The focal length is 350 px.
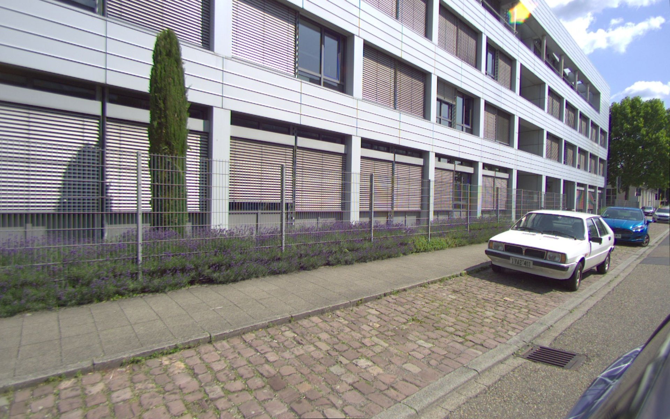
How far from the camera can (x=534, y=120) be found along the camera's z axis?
23251 mm

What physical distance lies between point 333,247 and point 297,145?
4.16 meters

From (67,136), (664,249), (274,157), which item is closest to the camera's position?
(67,136)

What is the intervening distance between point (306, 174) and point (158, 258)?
19.7ft

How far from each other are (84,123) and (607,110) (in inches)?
1965

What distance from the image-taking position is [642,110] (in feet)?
141

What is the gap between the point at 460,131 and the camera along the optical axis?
54.0 feet

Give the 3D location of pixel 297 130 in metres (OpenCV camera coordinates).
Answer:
(-1.12, -2.43, 11.75)

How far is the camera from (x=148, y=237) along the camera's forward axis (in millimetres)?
4960

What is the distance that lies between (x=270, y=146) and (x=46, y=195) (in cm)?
505

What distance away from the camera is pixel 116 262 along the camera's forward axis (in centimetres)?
468

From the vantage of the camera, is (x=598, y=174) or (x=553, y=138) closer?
(x=553, y=138)

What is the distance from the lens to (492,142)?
18.9 metres

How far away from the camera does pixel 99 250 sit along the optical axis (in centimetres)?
477

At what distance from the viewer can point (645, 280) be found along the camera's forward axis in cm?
733

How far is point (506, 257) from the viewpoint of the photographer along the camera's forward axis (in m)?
6.91

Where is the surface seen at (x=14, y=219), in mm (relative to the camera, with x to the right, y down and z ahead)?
(-5677, 247, 6215)

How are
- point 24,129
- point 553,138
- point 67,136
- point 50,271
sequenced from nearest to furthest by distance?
1. point 50,271
2. point 24,129
3. point 67,136
4. point 553,138

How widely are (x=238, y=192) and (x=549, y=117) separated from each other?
25.4 meters

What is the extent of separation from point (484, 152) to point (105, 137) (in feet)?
56.0

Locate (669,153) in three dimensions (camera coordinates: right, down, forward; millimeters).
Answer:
(38657, -5742, 39492)

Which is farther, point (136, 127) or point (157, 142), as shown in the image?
point (136, 127)

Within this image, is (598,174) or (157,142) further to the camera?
(598,174)
